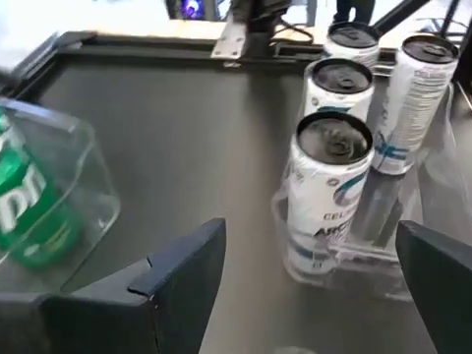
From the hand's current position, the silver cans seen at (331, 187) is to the right.
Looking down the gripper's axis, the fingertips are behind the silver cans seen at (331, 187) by 10.4 centimeters.
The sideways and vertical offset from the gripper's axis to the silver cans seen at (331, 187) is 2.2 centimeters to the right and 2.3 centimeters down.
